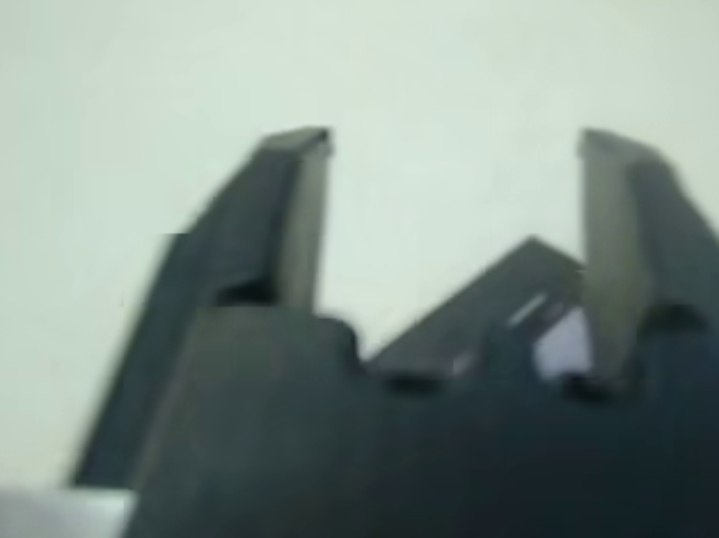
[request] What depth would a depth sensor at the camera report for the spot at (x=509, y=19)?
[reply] The spot at (x=509, y=19) sits about 13.6 in away.
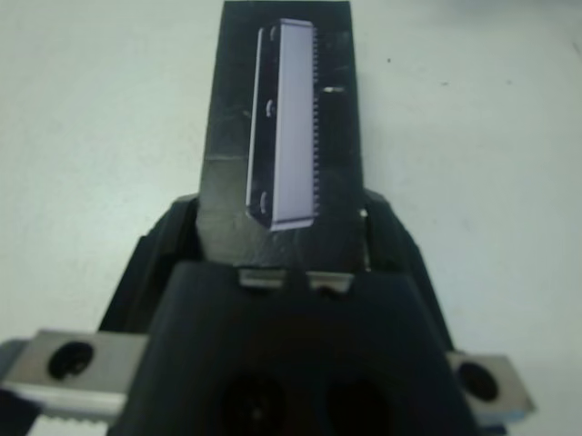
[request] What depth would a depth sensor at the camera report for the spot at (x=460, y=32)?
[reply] The spot at (x=460, y=32) sits about 5.5 in away.
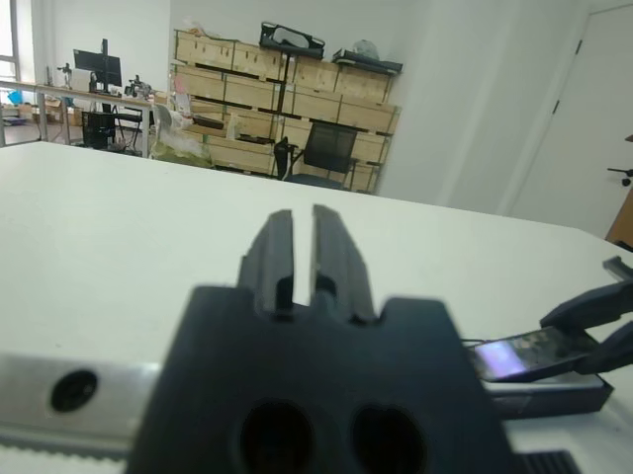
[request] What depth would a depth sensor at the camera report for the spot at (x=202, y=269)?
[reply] The spot at (x=202, y=269) sits about 10.6 in away.
